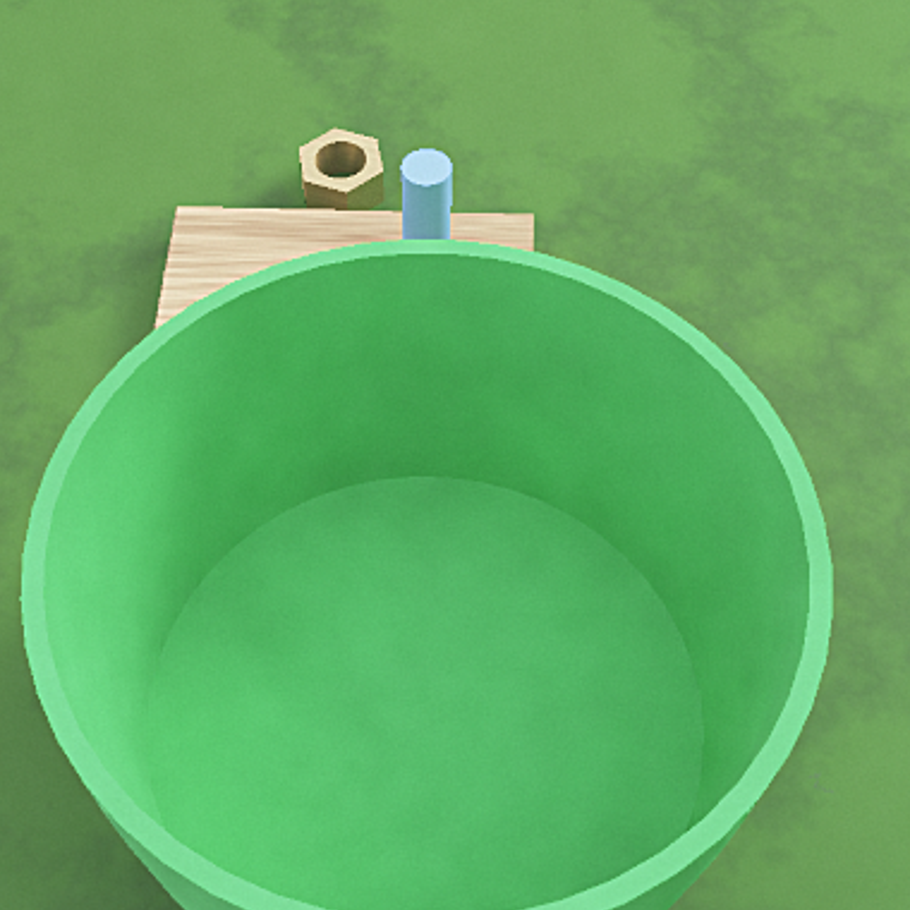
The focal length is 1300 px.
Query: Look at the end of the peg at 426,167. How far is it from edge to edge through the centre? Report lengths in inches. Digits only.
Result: 0.5
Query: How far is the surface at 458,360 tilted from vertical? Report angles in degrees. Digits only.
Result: 2
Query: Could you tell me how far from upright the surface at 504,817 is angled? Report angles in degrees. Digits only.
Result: 90
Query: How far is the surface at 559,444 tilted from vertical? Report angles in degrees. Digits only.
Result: 4
